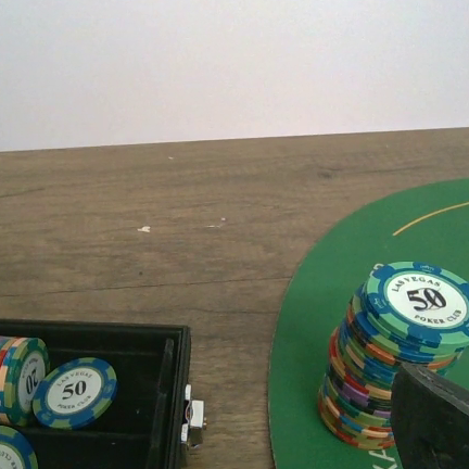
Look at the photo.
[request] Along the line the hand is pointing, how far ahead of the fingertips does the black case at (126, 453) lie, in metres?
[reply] Still 0.051 metres.
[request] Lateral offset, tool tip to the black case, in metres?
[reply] 0.027 metres left, roughly.
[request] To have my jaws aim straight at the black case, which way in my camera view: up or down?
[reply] Move down in the image.
